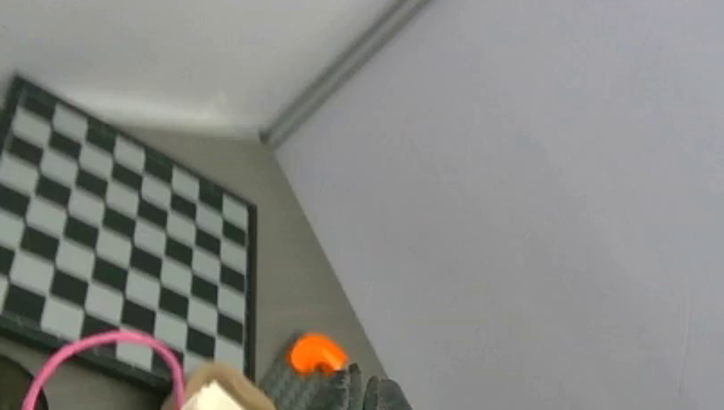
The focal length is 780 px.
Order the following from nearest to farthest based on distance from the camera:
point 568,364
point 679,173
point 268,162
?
point 679,173 → point 568,364 → point 268,162

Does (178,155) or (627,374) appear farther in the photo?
(178,155)

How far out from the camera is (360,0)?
3.376 feet

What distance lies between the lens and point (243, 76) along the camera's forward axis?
104.9cm

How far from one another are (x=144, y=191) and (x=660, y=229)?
57.5 centimetres

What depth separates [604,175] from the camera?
35.61 inches

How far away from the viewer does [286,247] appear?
1.03 metres

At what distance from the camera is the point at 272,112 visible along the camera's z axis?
1154 mm

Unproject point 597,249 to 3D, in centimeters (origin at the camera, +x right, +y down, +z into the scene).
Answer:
(27.5, 5.2, 90.3)

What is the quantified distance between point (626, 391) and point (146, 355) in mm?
534

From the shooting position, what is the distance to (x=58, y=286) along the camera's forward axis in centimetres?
70.8

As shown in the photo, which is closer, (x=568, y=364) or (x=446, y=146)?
(x=568, y=364)

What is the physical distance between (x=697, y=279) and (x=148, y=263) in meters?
0.59

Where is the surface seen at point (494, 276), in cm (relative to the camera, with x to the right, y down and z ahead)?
(16.8, 9.0, 97.6)

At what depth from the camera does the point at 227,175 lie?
1035mm

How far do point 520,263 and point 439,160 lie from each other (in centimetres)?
17.6

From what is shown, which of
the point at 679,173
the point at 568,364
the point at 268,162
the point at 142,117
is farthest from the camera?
the point at 268,162

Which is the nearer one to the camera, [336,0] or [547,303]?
[547,303]

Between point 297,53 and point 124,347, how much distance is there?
0.50 m

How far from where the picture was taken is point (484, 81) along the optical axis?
999 mm

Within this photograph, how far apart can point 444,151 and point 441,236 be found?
4.34 inches

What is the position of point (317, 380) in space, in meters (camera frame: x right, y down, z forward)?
(-0.052, 0.206, 0.896)

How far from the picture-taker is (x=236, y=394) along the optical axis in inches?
28.26
